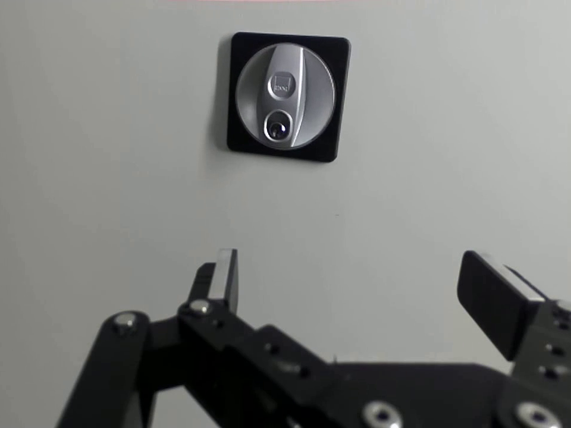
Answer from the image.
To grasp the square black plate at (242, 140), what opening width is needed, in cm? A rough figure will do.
Around 9 cm, I'd say.
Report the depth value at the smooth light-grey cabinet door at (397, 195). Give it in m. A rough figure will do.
Estimated at 0.32 m.
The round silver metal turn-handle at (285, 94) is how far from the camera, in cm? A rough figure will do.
The round silver metal turn-handle at (285, 94) sits about 31 cm away.
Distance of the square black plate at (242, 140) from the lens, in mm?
Close to 335 mm.
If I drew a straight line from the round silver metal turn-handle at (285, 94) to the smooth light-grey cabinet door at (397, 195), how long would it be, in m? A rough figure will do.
Looks like 0.12 m.
